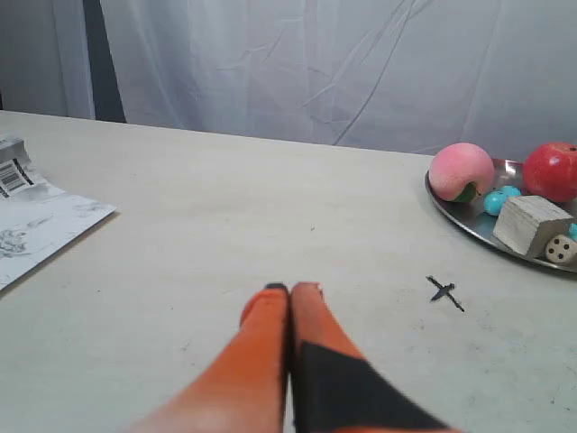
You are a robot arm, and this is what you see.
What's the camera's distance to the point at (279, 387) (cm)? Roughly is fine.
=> 7 centimetres
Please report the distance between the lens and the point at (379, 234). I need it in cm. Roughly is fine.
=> 50 centimetres
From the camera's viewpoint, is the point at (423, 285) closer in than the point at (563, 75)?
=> yes
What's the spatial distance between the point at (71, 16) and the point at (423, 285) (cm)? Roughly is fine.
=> 77 centimetres
